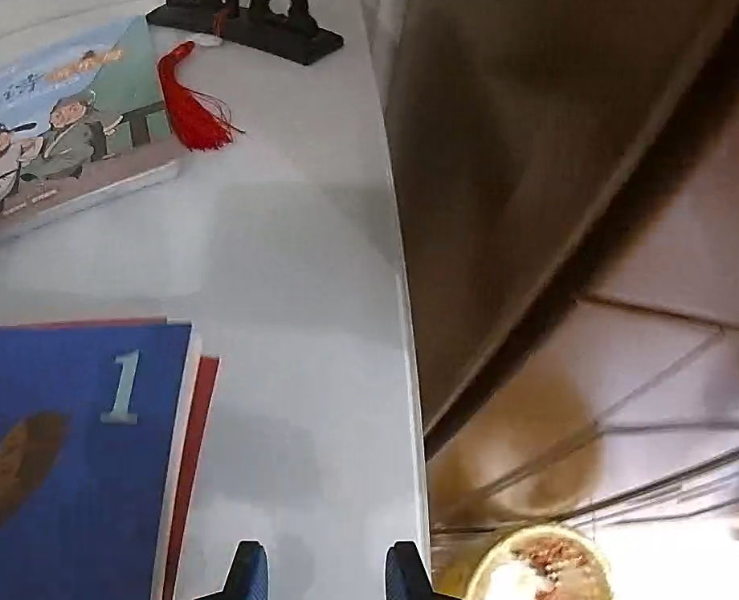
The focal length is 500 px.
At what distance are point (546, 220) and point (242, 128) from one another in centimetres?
17.6

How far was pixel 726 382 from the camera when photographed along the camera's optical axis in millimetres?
217

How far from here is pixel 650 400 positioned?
9.13 inches

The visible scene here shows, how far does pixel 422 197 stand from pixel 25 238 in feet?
0.656

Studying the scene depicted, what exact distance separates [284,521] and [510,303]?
0.108 metres

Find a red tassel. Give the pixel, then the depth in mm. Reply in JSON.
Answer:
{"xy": [195, 110], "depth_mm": 251}

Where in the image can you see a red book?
(199, 423)

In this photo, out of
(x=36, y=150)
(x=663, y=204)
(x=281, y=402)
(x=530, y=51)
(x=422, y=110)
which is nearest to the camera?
(x=663, y=204)

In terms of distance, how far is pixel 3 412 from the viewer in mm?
122

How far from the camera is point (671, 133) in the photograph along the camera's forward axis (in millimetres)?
97

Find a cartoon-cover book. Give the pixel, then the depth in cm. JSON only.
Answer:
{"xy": [42, 142], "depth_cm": 22.9}

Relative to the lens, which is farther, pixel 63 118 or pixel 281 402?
pixel 63 118

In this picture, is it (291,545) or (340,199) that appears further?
(340,199)

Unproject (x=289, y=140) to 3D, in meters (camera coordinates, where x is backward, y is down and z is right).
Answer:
(-0.250, -0.085, -0.039)

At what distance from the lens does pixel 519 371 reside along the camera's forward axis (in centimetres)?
20.0

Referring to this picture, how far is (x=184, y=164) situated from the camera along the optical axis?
0.235 m

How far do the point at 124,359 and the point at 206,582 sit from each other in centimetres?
7.9

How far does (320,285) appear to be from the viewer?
0.205 metres

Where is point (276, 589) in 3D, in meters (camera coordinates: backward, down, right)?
(-0.140, 0.093, -0.030)

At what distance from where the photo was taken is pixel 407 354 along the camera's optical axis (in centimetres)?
19.4
